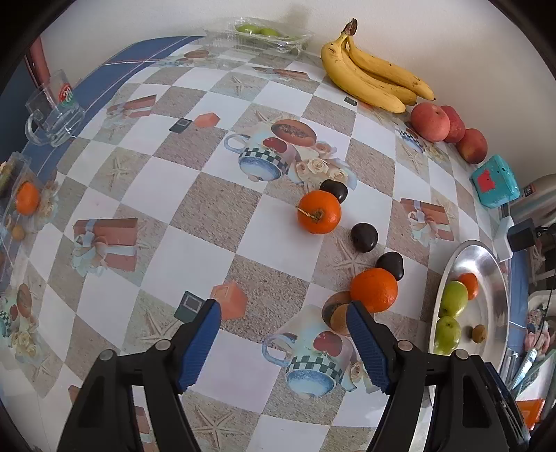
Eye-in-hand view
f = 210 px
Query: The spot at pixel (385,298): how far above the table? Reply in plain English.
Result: Its height is 3.2 centimetres.
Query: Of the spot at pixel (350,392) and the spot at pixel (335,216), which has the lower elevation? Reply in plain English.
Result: It's the spot at pixel (350,392).
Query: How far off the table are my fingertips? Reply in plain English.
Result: The drop is 4.0 centimetres.
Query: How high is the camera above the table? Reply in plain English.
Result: The camera is at 17.3 centimetres.
